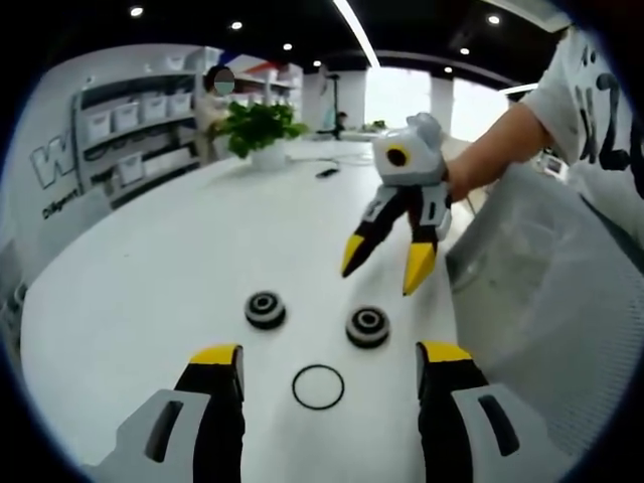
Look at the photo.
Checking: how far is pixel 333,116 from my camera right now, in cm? Approx. 186.0 cm
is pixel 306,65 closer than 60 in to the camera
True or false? False
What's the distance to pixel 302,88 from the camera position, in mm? Approx. 3997 mm
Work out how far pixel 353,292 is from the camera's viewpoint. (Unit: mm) Approx. 248 mm
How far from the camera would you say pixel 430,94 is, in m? Approx. 3.471 m
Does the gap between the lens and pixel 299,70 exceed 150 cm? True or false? True
